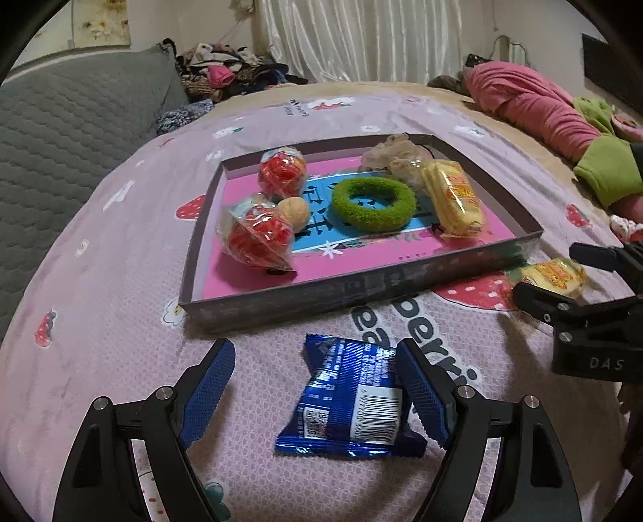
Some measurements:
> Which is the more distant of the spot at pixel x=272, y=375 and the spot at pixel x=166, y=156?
The spot at pixel x=166, y=156.
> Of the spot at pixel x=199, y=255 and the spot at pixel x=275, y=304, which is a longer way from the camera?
The spot at pixel x=199, y=255.
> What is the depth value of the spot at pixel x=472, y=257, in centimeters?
~15.3cm.
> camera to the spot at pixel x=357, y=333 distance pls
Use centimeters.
~15.5cm.
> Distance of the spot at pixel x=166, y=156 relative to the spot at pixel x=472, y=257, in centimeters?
~57.5cm.
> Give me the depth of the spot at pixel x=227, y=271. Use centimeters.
~19.3cm.
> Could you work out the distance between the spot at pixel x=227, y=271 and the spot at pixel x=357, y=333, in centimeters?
~11.4cm.
